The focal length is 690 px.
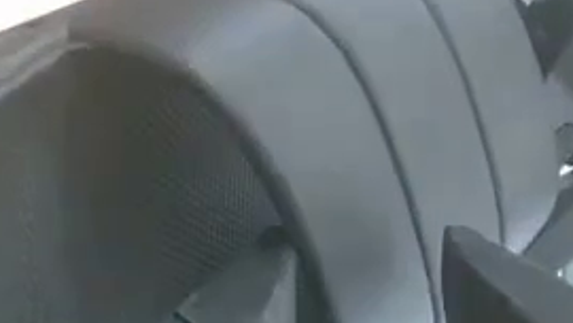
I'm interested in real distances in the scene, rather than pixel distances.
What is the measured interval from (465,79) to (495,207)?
2.4 cm

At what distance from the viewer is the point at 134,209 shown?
114 millimetres

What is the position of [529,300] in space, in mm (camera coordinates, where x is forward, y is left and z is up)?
(78, -27, -16)

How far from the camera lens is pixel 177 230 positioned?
0.380ft

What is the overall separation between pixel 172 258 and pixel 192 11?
0.04 m

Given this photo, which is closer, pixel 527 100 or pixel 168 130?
pixel 168 130

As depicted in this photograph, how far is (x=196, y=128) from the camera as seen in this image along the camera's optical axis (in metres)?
0.11

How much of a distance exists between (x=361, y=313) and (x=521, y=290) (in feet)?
0.09

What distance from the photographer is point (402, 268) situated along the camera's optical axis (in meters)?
0.11

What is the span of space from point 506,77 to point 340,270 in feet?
0.19

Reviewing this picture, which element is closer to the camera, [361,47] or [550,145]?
[361,47]

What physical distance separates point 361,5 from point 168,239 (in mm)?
51

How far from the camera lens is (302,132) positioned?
98 mm

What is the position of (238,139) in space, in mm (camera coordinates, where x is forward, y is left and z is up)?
(94, 6, 3)

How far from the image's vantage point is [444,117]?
0.12 m

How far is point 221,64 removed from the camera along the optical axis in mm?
96

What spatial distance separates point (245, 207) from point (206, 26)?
0.101ft

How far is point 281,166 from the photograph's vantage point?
0.09 meters

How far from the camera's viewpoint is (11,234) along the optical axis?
10.5 centimetres

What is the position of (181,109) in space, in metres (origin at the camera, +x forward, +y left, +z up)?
(0.109, 0.017, 0.008)
